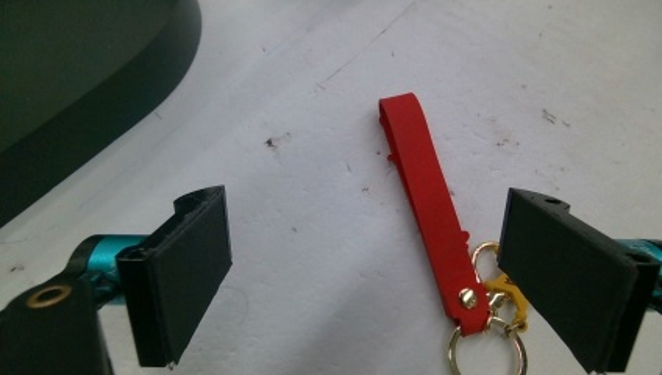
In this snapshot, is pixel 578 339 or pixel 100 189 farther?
pixel 100 189

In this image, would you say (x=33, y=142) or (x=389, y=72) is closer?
(x=33, y=142)

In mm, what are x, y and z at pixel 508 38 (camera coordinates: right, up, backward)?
(104, 88, -198)

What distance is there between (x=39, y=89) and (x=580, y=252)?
22.6 cm

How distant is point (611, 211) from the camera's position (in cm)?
16.1

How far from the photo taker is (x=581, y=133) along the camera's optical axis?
17.7cm

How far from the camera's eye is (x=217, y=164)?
0.158 meters

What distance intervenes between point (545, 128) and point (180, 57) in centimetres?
19.0

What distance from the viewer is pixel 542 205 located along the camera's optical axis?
8.4 centimetres

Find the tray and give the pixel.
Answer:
(69, 77)

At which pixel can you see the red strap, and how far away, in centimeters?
(428, 203), 14.6 centimeters

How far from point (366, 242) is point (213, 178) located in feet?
0.247

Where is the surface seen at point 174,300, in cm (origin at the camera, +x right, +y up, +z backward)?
(-3.2, -2.3, -6.8)

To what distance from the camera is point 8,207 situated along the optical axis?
0.138 metres

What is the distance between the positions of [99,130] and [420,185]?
144 millimetres

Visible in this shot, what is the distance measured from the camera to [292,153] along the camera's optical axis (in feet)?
0.533

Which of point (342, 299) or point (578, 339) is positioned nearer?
point (578, 339)

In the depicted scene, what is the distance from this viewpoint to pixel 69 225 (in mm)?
144

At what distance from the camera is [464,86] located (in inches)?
7.22
